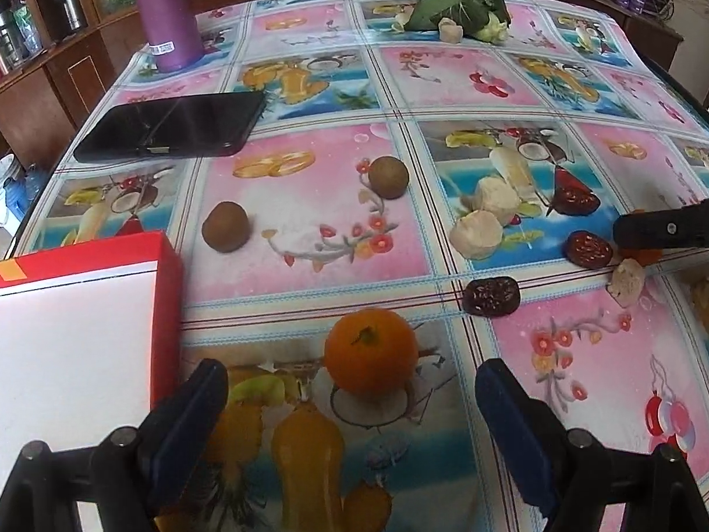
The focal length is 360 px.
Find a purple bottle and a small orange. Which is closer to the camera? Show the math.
Purple bottle: at (166, 7), depth ≈ 27.8 cm
Small orange: at (370, 351), depth ≈ 12.2 cm
Depths: 12.2 < 27.8
Answer: small orange
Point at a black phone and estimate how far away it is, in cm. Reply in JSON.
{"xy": [192, 125], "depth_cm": 24.0}
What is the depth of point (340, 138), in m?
0.23
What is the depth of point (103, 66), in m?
0.95
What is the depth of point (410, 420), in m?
0.13
